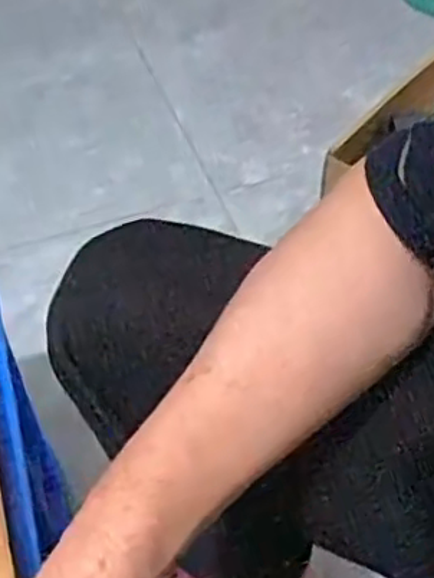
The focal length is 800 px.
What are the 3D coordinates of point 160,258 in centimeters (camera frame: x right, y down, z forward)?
(-3.1, -1.7, 44.0)

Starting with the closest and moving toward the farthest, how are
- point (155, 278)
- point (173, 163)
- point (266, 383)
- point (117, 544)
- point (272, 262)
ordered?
point (117, 544)
point (266, 383)
point (272, 262)
point (155, 278)
point (173, 163)

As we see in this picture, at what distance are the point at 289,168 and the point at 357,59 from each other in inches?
12.07

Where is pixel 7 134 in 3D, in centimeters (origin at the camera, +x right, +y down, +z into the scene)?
(-29.7, -21.9, 116.7)

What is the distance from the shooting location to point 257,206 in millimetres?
1040

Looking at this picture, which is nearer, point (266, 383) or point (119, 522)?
point (119, 522)

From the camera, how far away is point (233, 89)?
1190mm

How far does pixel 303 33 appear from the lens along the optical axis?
4.189ft

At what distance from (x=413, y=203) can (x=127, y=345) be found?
0.18 metres

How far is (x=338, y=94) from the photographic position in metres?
1.27

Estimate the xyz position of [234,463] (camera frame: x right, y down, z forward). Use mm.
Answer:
(7, 71, 322)

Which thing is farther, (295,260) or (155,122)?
(155,122)

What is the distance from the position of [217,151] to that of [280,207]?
0.438 feet

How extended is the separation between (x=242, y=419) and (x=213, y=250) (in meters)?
0.14

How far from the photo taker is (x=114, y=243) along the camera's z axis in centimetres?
43.5

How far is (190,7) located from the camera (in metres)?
1.34

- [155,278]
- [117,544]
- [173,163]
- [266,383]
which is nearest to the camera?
[117,544]

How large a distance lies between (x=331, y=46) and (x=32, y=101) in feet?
1.54

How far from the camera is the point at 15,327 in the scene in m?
0.91

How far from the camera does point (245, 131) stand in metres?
1.15

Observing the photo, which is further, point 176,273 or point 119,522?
point 176,273

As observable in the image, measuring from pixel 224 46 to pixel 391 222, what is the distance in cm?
91.7

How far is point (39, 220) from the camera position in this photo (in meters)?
1.07
